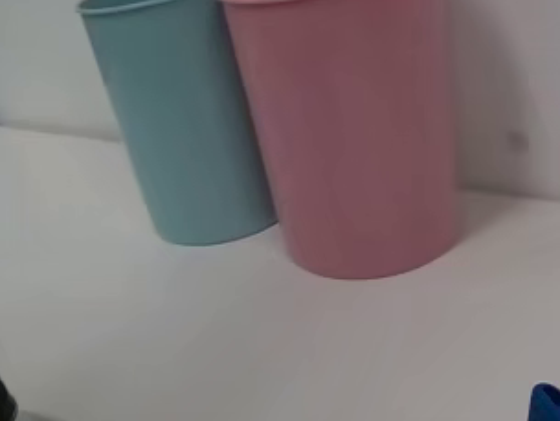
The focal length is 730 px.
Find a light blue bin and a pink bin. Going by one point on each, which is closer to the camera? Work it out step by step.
Light blue bin: pixel (168, 63), depth ≈ 57.6 cm
Pink bin: pixel (347, 87), depth ≈ 48.3 cm
Comparison: 48.3 < 57.6
Answer: pink bin
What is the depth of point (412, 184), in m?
0.521
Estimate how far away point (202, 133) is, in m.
0.604
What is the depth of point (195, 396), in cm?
47.7
